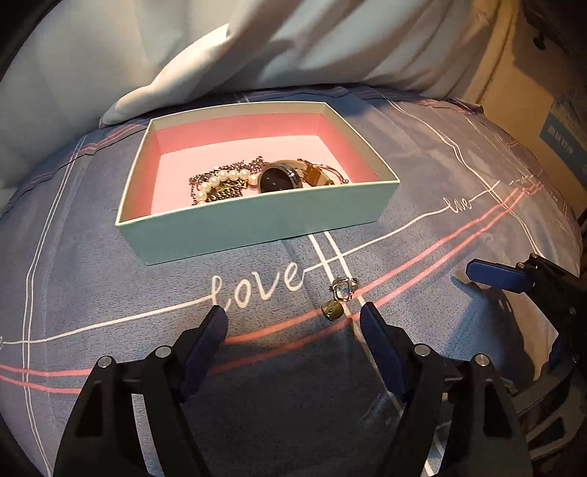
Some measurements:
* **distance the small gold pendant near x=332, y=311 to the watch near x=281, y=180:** 99 millimetres.
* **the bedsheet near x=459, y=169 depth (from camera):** 255 millimetres.
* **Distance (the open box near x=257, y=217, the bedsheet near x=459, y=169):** 310 millimetres.
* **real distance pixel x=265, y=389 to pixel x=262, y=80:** 393 millimetres.
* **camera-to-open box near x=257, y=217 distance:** 138 millimetres.
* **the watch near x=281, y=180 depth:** 160 millimetres.
